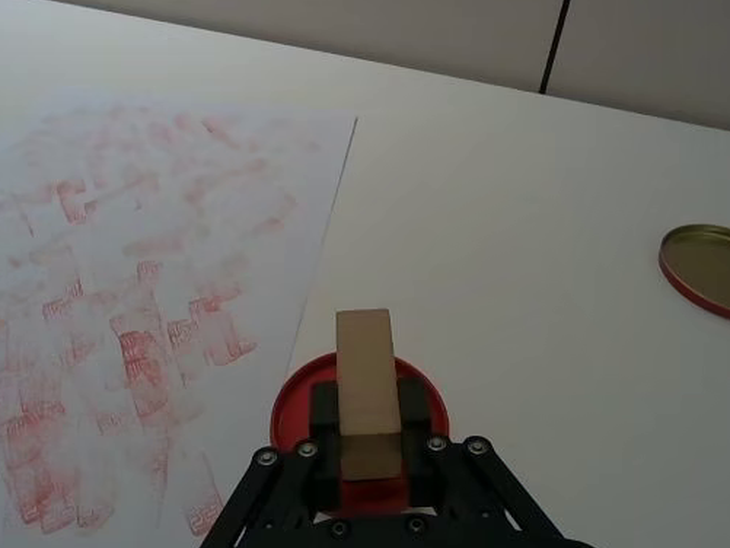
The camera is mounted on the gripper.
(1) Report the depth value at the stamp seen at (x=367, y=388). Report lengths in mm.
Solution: 165mm
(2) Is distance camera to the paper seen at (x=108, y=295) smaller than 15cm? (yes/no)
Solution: no
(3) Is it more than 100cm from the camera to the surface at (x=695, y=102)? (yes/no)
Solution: no
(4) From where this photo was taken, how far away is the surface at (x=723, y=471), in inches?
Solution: 8.4in
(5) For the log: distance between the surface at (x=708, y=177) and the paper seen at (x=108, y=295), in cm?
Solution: 36.1cm
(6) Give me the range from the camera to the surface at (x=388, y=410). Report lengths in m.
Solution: 0.162m
